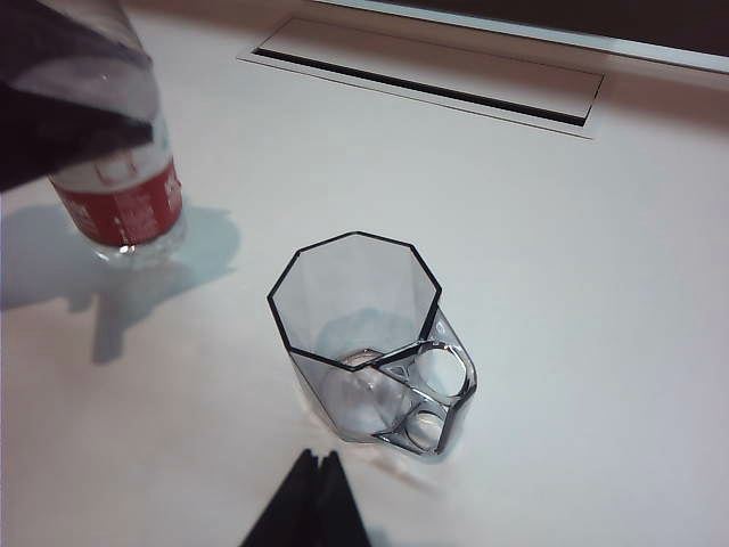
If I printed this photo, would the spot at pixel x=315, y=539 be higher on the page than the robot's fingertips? No
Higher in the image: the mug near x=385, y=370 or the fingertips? The mug near x=385, y=370
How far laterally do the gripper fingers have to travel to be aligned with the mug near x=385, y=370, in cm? Right by 1.3 centimeters
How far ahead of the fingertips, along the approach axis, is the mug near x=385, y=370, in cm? 10.5 centimeters
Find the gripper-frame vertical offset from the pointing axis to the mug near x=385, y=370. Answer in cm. Down by 7.0 centimeters
